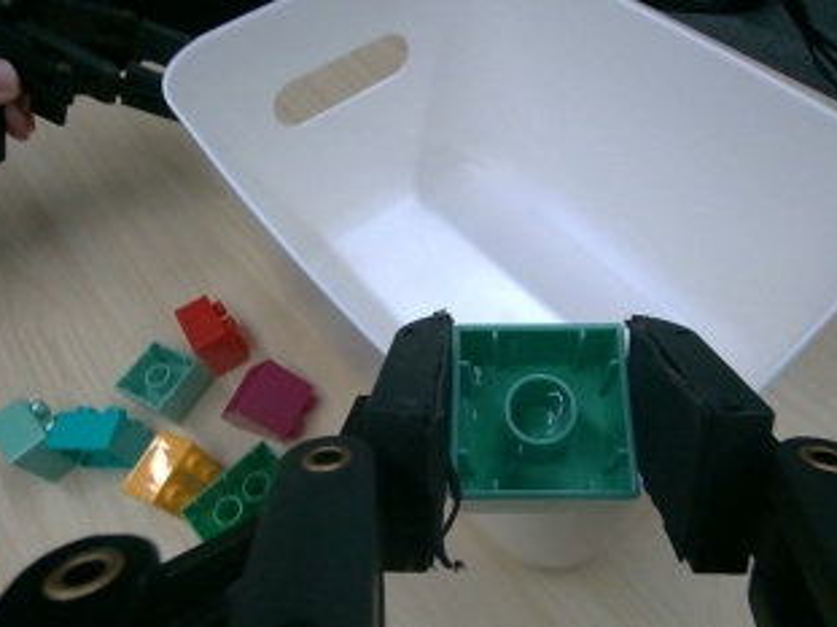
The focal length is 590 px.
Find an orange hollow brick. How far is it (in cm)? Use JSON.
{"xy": [173, 472], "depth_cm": 26.9}
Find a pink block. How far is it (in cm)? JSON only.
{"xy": [273, 396], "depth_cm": 29.5}
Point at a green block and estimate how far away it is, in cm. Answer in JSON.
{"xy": [168, 380], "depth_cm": 30.6}
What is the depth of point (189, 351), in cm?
33.9
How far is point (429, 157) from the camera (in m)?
0.381
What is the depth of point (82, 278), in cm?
37.1
